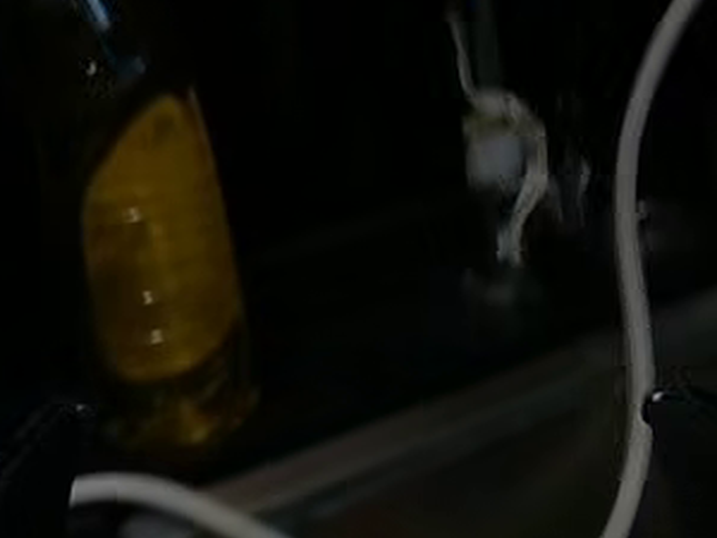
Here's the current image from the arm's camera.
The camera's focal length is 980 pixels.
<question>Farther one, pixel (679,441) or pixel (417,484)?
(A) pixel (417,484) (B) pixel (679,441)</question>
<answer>A</answer>
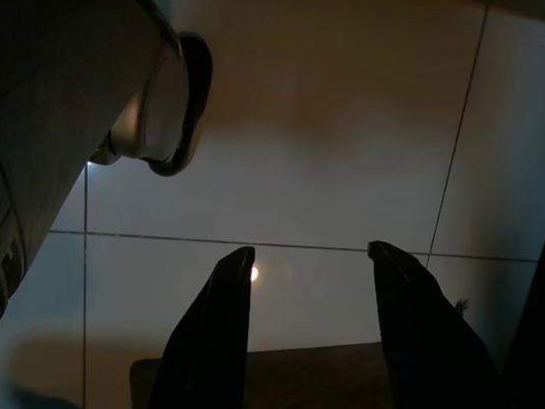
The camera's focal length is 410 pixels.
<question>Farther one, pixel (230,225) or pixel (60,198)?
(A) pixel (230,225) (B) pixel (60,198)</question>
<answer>A</answer>
